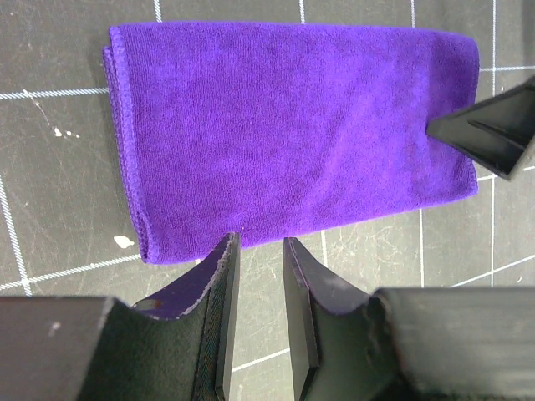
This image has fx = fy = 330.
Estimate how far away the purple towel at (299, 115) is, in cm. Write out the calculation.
Actual size ≈ 14.6 cm
Endpoints: (286, 25), (317, 228)
Size in pixels = sqrt((317 - 286)^2 + (228 - 25)^2) = 205 px
Depth = focal length * actual size / size in pixels = 330 * 14.6 / 205 = 23.5 cm
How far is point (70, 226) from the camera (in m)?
0.202
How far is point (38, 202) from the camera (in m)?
0.194
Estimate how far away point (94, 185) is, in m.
0.205
